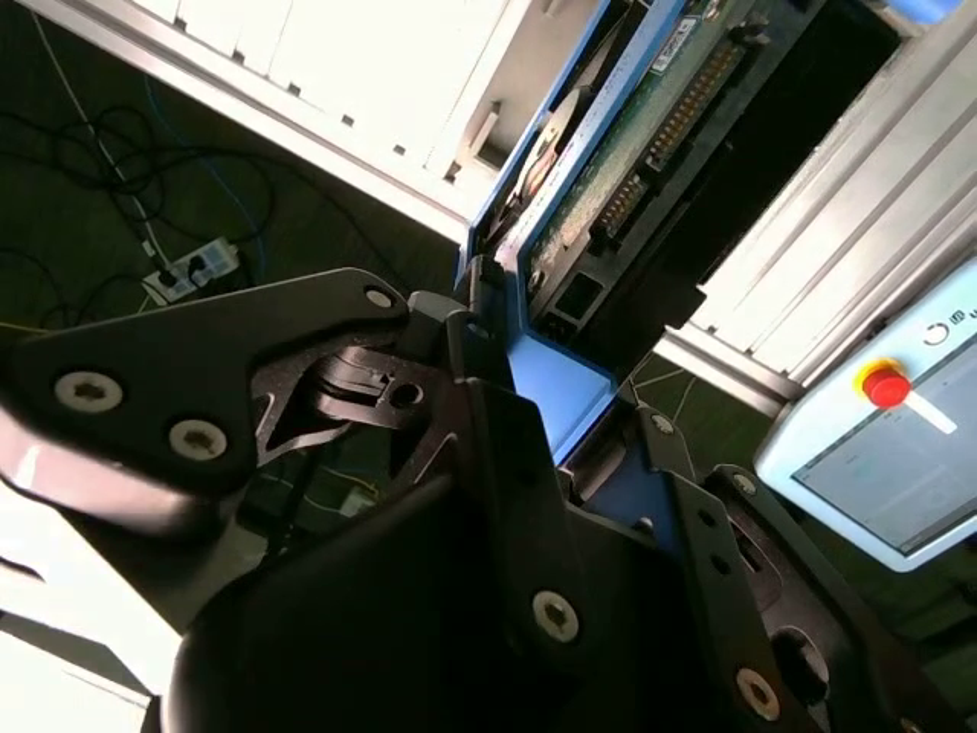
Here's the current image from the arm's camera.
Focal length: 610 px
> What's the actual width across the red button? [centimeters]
About 3.1 cm.
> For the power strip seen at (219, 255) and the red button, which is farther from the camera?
The power strip.
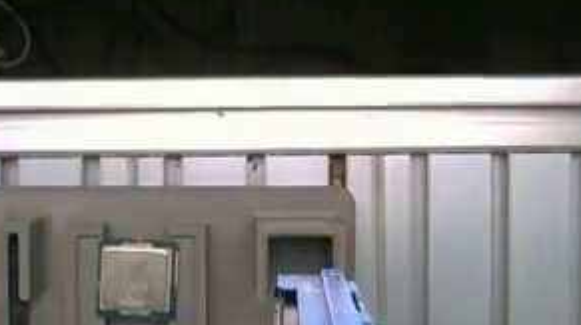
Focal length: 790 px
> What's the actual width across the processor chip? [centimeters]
About 3.5 cm.
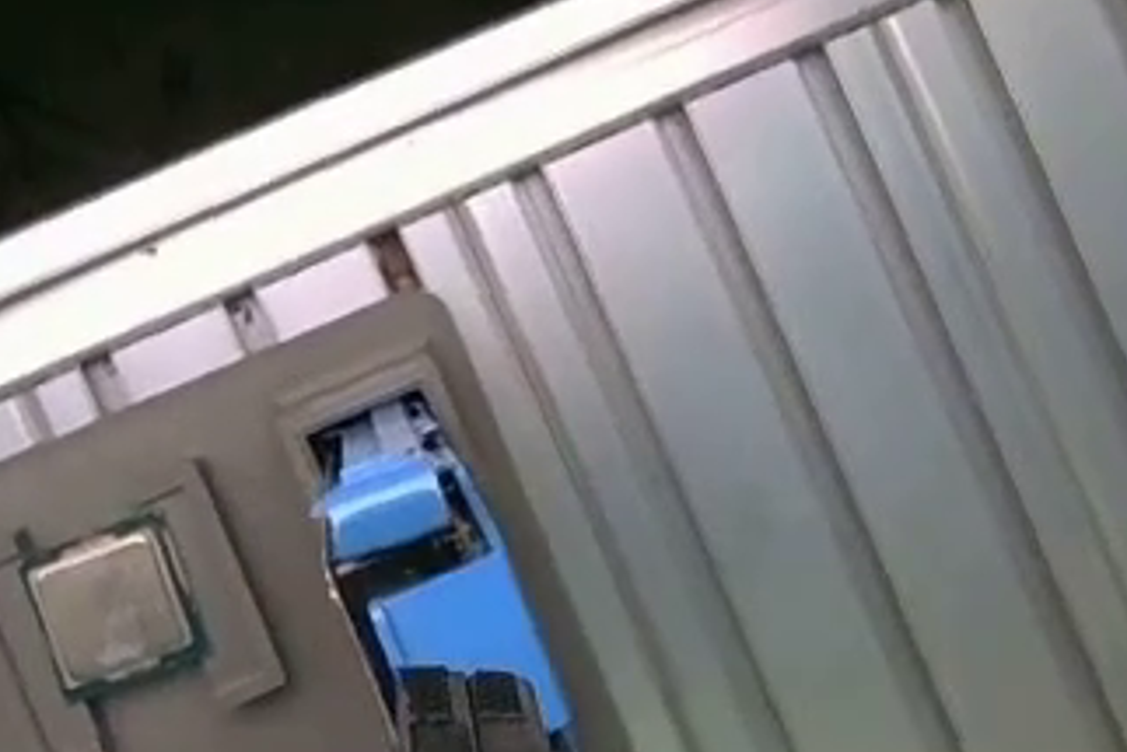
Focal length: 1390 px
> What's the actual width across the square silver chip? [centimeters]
About 3.4 cm.
